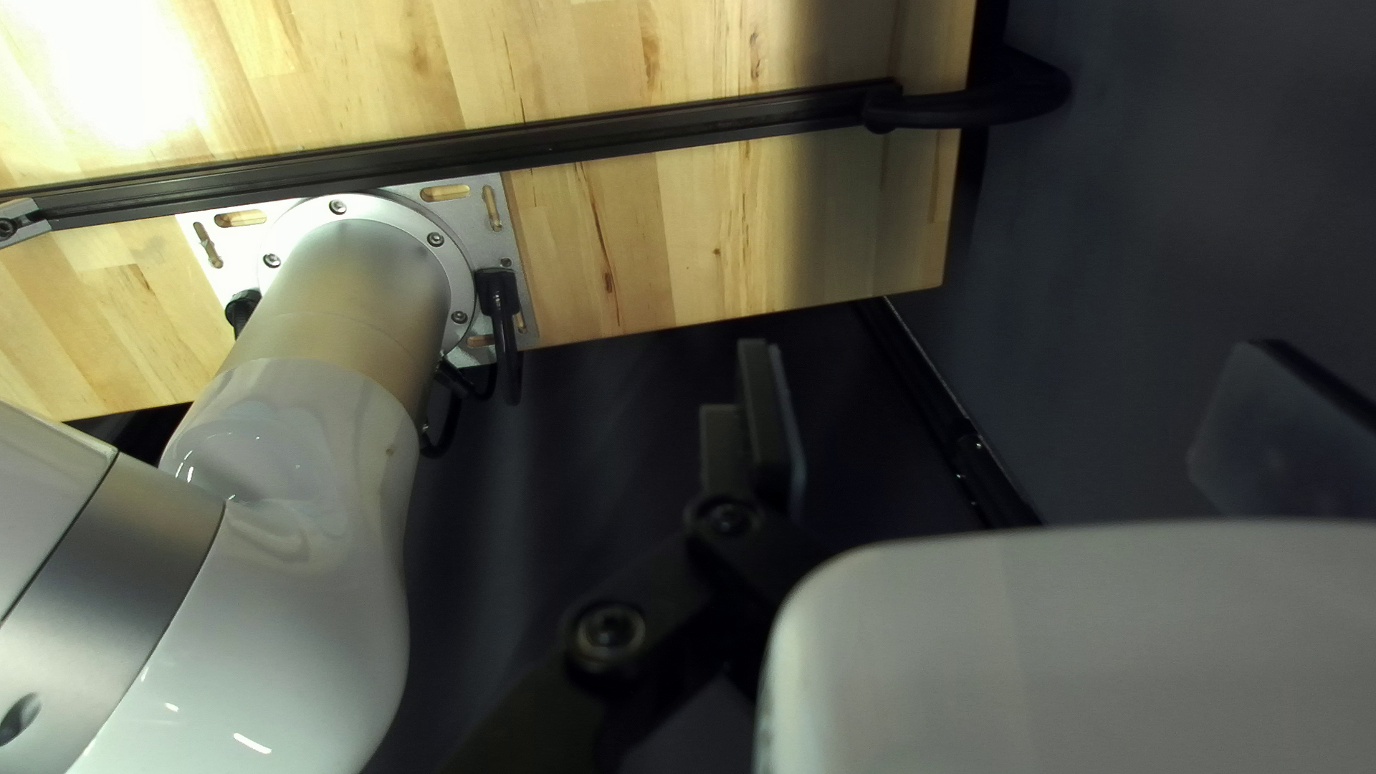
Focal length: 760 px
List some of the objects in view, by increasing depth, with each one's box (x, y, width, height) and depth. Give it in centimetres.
1. black metal rail: [0, 79, 894, 151], 42.3 cm
2. black metal rail: [852, 297, 191, 231], 61.8 cm

